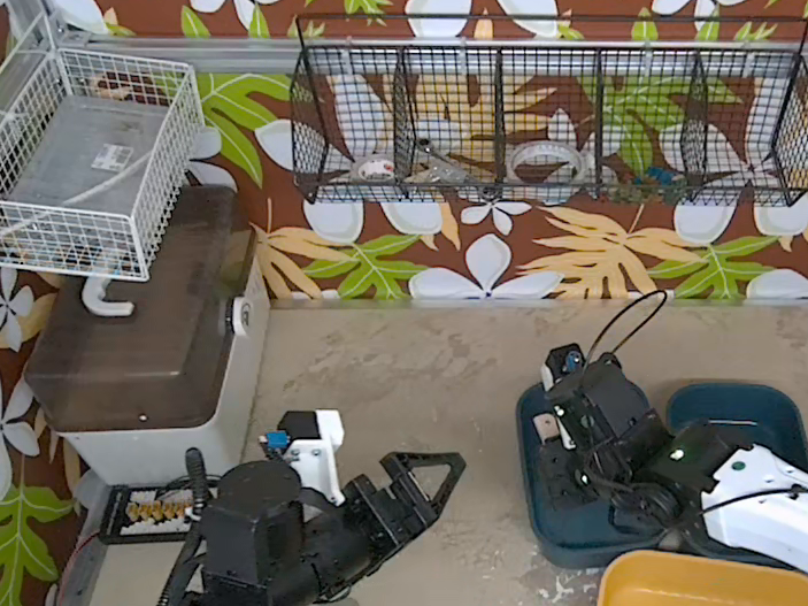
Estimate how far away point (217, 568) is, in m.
0.571
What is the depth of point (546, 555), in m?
0.973
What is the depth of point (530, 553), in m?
0.975
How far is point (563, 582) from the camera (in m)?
0.954
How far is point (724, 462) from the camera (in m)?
0.609
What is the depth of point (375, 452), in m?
1.066
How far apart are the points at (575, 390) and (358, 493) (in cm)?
18.9
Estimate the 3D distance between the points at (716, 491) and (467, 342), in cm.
65.5
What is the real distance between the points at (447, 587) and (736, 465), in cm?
46.4
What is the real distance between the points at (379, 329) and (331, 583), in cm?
60.4
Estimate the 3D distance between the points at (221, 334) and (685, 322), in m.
0.632
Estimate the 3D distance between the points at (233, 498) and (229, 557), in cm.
3.9
